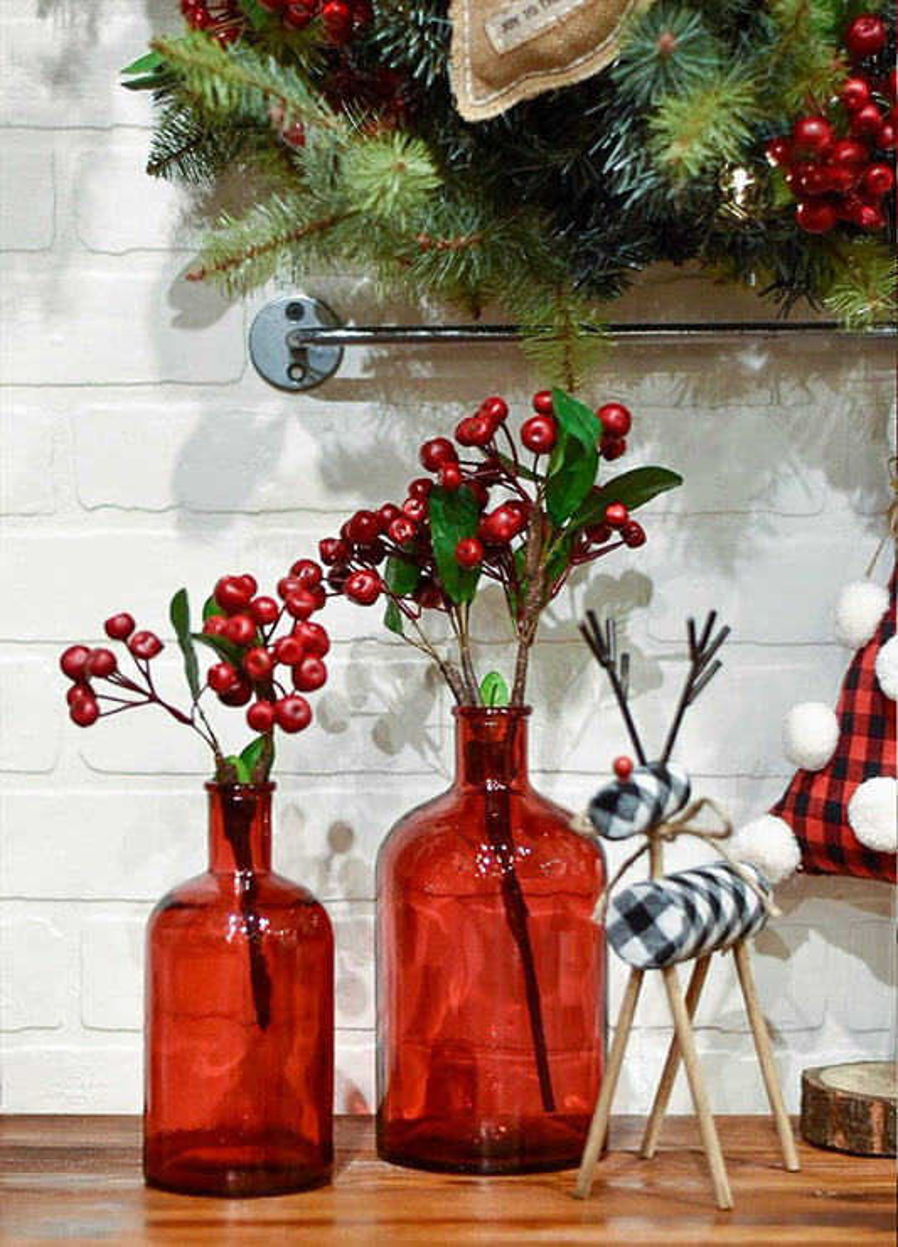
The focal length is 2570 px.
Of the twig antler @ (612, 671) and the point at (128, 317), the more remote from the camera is the point at (128, 317).
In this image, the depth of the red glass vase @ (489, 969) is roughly 5 ft.
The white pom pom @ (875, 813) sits 5 ft from the camera.
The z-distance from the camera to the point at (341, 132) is 5 ft.
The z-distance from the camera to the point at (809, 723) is 5 ft.
